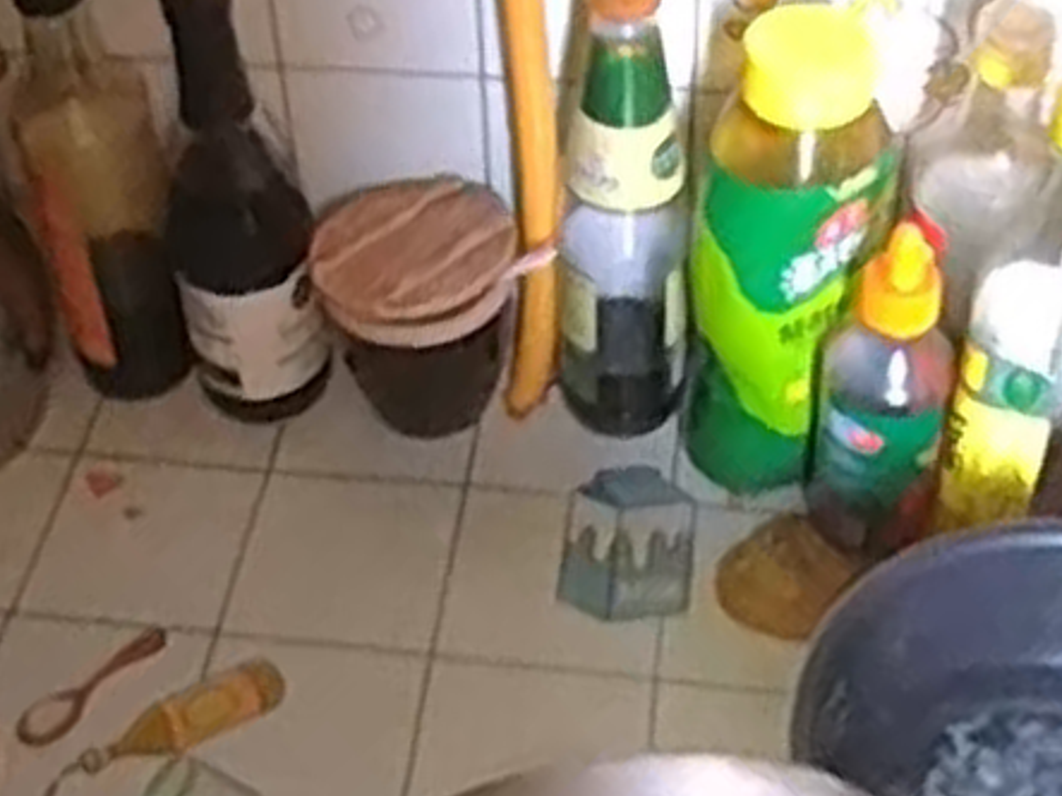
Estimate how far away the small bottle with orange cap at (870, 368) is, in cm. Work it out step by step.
Opposite edges: (908, 216), (859, 564)
Physical size: about 15.2 cm
Size in the image = sqrt((908 - 859)^2 + (564 - 216)^2) = 351 px
Focal length: about 1720 px
Distance = focal length * physical size / size in the image = 1720 * 15.2 / 351 = 74.5 cm
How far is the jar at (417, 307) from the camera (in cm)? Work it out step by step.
Opposite edges: (433, 176), (433, 441)
Physical size: about 13.0 cm
Size in the image = 441 - 176 = 265 px
Distance = focal length * physical size / size in the image = 1720 * 13.0 / 265 = 84.4 cm
